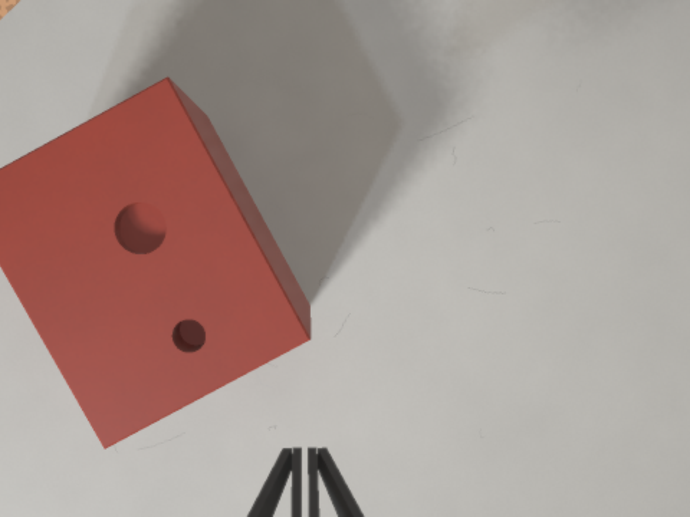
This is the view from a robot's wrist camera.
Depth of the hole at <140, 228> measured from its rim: 0.4cm
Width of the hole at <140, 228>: 1.2cm
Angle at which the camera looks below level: 85°
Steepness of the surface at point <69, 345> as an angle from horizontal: 0°
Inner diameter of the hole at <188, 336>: 0.8cm
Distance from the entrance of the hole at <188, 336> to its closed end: 0.9cm
